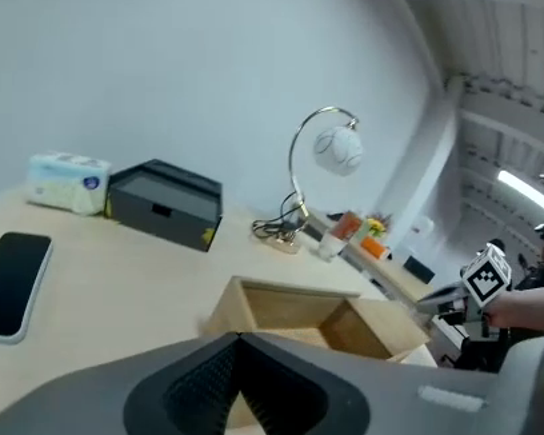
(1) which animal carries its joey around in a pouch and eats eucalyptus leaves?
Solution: a koala
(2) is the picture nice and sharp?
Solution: no, it's a bit soft and blurry overall.
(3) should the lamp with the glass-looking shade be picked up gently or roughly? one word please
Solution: gently
(4) Depth estimate for the spot at pixel (160, 382), please. Roughly is fine.
Solution: 0.05 metres
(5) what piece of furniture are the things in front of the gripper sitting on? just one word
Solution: table
(6) Of the spot at pixel (296, 112) and the box located at (318, 320), which has the smaller depth?
Solution: the box located at (318, 320)
(7) What's the depth to the spot at pixel (248, 72)? Roughly is fine.
Solution: 0.92 metres
